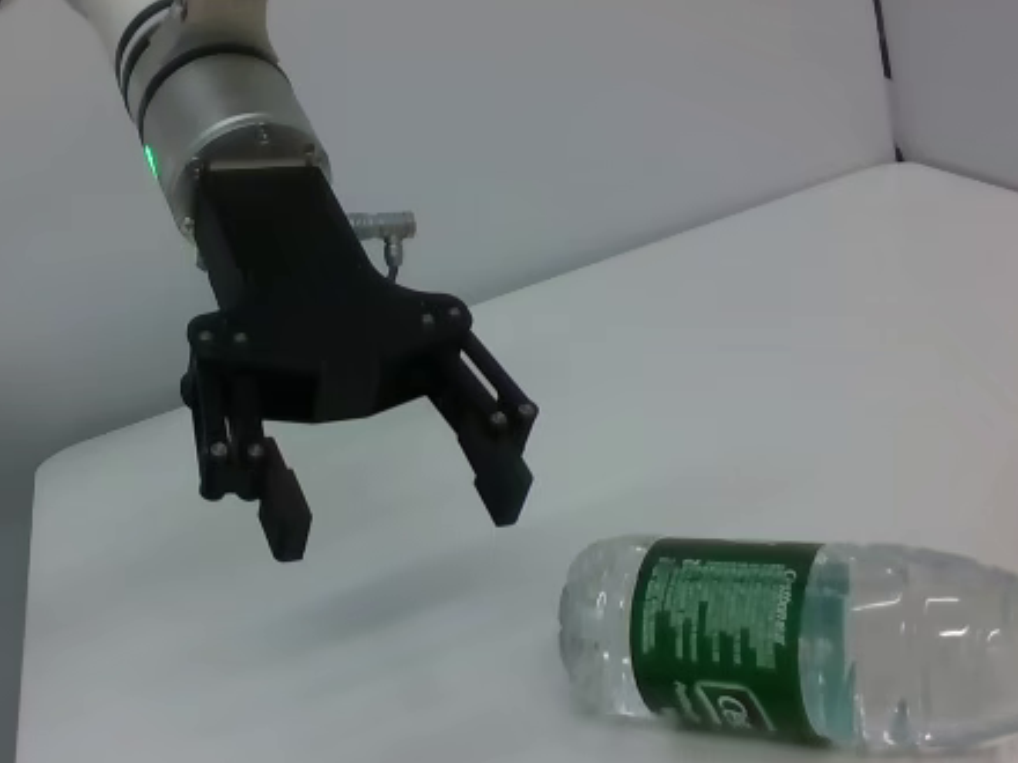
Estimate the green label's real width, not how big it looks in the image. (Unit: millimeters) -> Something like 50 mm.
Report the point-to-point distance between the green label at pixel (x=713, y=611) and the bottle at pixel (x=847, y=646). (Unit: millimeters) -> I get 40 mm.
